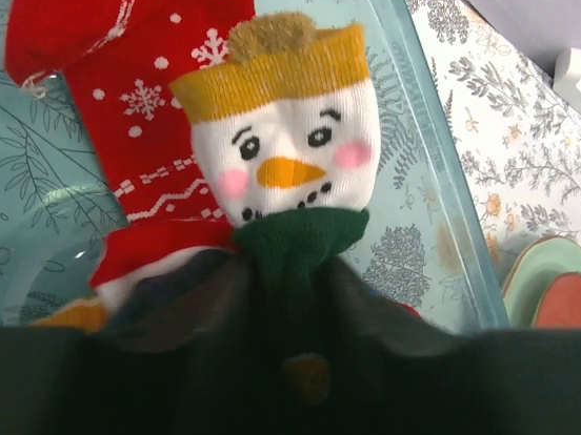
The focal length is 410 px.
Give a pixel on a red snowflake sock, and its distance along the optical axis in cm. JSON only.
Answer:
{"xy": [145, 91], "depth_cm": 15.7}

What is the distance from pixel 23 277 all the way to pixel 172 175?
6.4cm

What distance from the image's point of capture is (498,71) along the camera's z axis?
32.7 cm

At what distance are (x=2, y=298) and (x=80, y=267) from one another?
0.027 metres

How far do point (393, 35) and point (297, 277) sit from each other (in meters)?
0.099

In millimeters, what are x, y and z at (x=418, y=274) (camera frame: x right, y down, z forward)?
(83, 37, 268)

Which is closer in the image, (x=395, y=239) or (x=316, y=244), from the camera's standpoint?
(x=316, y=244)

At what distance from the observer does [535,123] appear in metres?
0.357

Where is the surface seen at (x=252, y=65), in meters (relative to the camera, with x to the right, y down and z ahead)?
(-0.010, -0.039, 0.104)

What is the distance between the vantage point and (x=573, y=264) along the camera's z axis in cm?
34.4

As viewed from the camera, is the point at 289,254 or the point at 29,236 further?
the point at 29,236

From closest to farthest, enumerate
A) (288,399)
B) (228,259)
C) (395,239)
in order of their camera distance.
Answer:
1. (288,399)
2. (228,259)
3. (395,239)

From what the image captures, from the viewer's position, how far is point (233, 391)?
0.076 metres

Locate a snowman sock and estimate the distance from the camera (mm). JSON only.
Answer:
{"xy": [282, 154], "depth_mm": 111}

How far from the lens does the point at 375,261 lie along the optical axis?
0.247 metres

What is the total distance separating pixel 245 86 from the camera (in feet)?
0.345

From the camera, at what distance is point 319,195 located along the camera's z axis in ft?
0.374

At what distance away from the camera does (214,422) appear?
63 mm

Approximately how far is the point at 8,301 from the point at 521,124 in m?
0.372
